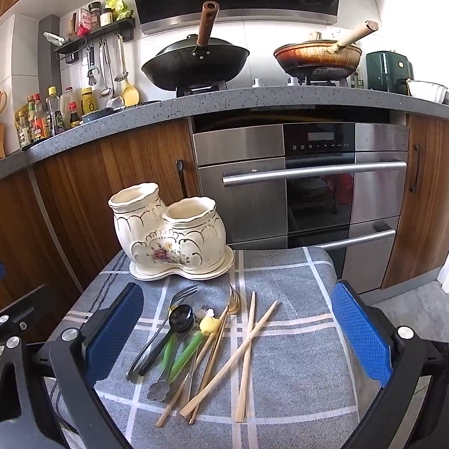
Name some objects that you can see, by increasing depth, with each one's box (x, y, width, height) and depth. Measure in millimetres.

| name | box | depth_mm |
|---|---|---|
| wooden chopstick | [234, 291, 22, 131] | 171 |
| wooden chopstick | [180, 300, 99, 117] | 173 |
| black spoon | [138, 304, 57, 72] | 286 |
| gold spoon | [189, 285, 52, 139] | 306 |
| white ceramic utensil holder | [109, 183, 124, 97] | 320 |
| silver fork | [126, 285, 72, 97] | 344 |
| black wok | [142, 2, 107, 89] | 534 |
| brown frying pan | [274, 21, 105, 59] | 559 |
| stainless steel oven | [193, 123, 215, 170] | 566 |
| green air fryer | [366, 51, 48, 44] | 731 |

